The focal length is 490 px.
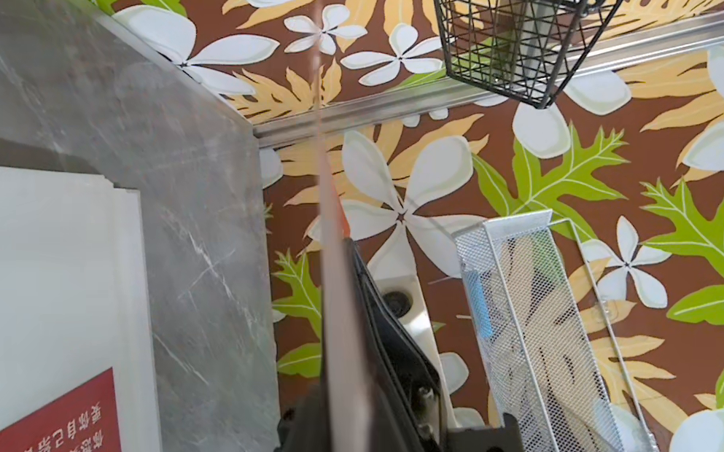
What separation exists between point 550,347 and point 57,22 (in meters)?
0.607

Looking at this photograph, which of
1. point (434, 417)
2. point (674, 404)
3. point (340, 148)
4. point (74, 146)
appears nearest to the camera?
point (434, 417)

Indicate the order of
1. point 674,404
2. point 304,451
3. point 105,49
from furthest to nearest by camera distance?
1. point 674,404
2. point 105,49
3. point 304,451

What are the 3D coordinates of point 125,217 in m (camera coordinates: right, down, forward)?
(-0.191, -0.008, 0.391)

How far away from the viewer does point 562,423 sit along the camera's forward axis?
623mm

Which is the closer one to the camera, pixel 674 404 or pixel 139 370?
pixel 139 370

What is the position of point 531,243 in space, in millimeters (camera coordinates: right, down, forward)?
(217, 16, 658)

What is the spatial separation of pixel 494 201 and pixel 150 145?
1.480 ft

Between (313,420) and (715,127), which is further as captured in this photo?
(715,127)

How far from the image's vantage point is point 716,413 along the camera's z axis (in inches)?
23.73

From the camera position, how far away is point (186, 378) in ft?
1.504

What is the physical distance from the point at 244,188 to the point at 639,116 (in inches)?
20.90

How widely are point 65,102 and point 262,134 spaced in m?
0.413

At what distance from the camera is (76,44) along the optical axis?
0.354 meters

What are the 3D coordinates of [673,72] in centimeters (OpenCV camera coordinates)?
(41.8, -19.7, 65.8)

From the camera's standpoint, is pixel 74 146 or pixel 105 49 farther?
pixel 105 49

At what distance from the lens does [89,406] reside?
0.324m

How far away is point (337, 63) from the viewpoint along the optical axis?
594mm

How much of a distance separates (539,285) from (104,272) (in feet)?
1.651

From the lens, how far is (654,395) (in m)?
0.618

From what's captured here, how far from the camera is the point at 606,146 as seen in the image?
663 millimetres

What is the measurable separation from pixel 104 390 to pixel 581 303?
53.7 centimetres

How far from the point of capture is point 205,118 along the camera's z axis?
0.550m
